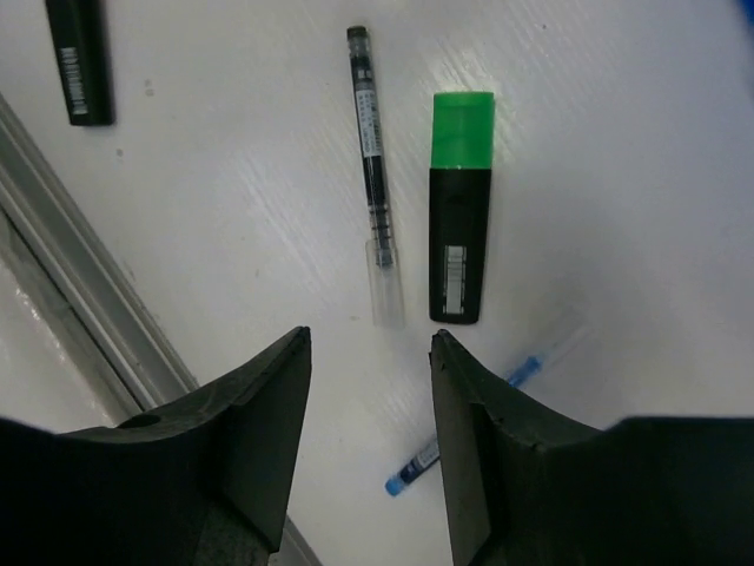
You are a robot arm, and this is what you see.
Planning a pinch grasp on the green highlighter: how wide is it? I need it in centimetres.
2.7 cm
Determine the length of the green highlighter. I need it in centimetres.
10.5 cm
Which is the more distant of the blue pen and the green highlighter?
the blue pen
